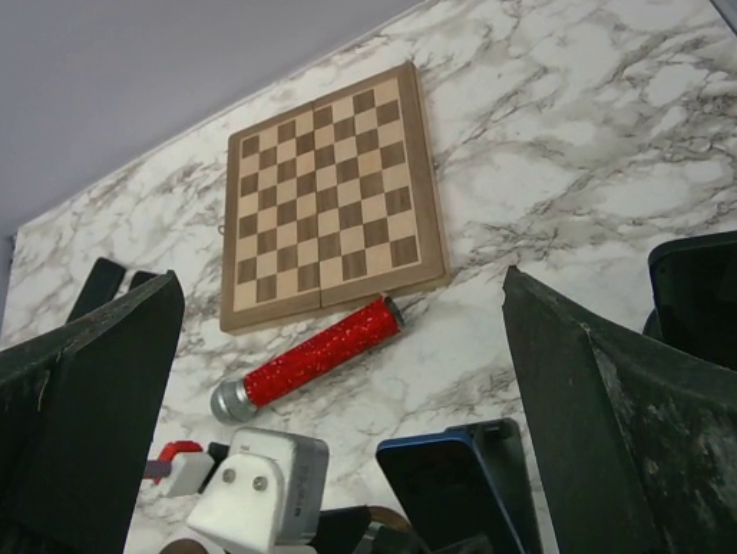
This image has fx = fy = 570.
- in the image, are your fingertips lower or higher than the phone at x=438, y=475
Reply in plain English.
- In the image, the fingertips appear higher than the phone at x=438, y=475.
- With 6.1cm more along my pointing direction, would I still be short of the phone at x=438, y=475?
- No.
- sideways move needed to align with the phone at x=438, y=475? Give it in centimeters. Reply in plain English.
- I need to move sideways to line up with the phone at x=438, y=475, and the move is 6cm right.
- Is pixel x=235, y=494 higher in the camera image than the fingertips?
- No.
